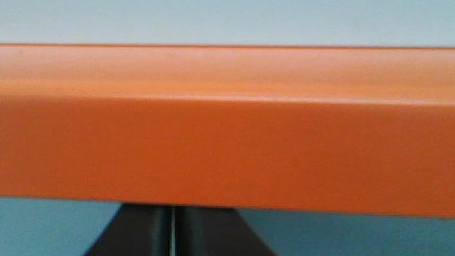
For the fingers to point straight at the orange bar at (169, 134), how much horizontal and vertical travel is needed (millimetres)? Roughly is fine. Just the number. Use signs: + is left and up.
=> (0, 29)
